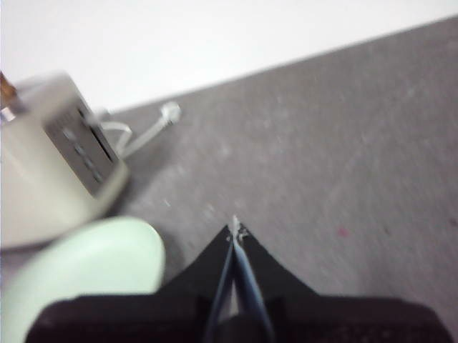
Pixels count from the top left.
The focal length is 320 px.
Prompt: If we only count the gripper's forward direction, how far is the plate @ (x=79, y=275) from the fingertips?
Response: 18.6 cm

Prompt: left/right + up/down from the tool axis to the plate @ (x=79, y=275)
Response: 17.7 cm left / 17.3 cm down

